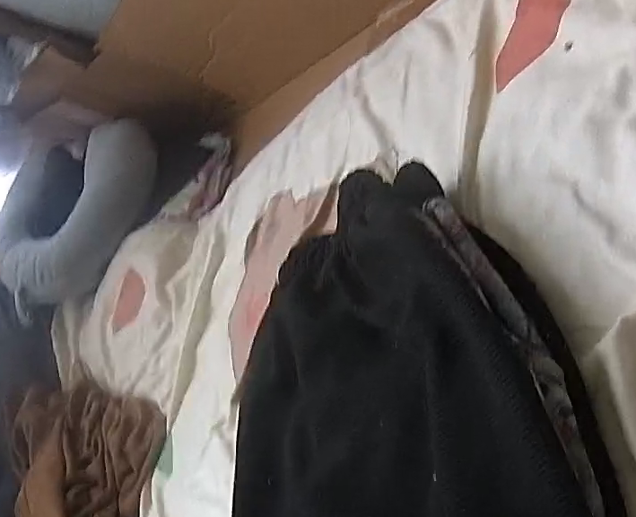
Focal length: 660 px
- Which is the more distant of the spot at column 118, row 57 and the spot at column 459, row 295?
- the spot at column 118, row 57
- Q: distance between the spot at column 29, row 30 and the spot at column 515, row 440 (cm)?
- 81.1 cm
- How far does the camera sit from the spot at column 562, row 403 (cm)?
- 22.2 cm
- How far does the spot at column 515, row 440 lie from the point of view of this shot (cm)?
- 21.9 cm
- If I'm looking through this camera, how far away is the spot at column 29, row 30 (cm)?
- 78.5 cm
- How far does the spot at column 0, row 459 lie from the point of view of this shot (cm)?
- 83.8 cm
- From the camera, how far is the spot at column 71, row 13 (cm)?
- 75.9 cm
